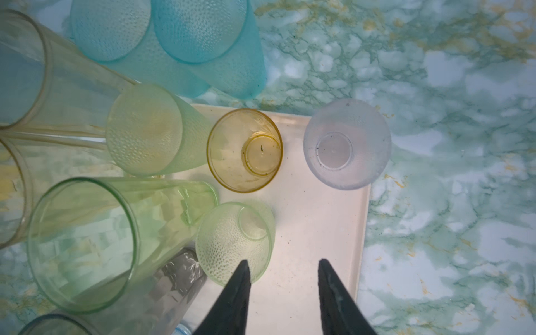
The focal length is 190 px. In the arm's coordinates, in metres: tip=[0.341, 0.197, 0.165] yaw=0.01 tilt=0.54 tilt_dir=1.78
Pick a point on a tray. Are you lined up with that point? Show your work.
Tray: pixel (321, 214)
Going straight down, the gripper lands at: (293, 211)
Offset right in the picture ≈ 0.035 m
Offset up in the picture ≈ -0.002 m
Picture right, in the arm's axes = (cos(yaw), sin(yaw)) = (cos(0.01), sin(0.01)) = (1.000, 0.010)
Picture up, in the arm's axes = (-sin(yaw), cos(yaw)) = (-0.010, 1.000)
Move = offset right * picture right + offset up * picture up = 0.035 * (1.000, 0.010) + (-0.002) * (-0.010, 1.000) = (0.035, -0.002) m
Goal = tip + move = (0.341, 0.197) + (0.035, -0.002) = (0.376, 0.195) m
Length of the move = sqrt(0.035^2 + (-0.002)^2) = 0.035 m
Lined up (within 0.02 m)? 0.035 >= 0.02, so no
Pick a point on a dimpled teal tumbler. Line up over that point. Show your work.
Dimpled teal tumbler: pixel (207, 31)
Going straight down, the gripper lands at: (293, 211)
Offset right in the picture ≈ -0.062 m
Offset up in the picture ≈ 0.150 m
Picture right, in the arm's axes = (cos(yaw), sin(yaw)) = (cos(0.01), sin(0.01)) = (1.000, 0.010)
Picture up, in the arm's axes = (-sin(yaw), cos(yaw)) = (-0.010, 1.000)
Move = offset right * picture right + offset up * picture up = -0.062 * (1.000, 0.010) + 0.150 * (-0.010, 1.000) = (-0.064, 0.149) m
Goal = tip + move = (0.341, 0.197) + (-0.064, 0.149) = (0.277, 0.346) m
Length of the move = sqrt((-0.064)^2 + 0.149^2) = 0.162 m
Already lined up (within 0.02 m)? 0.162 >= 0.02, so no
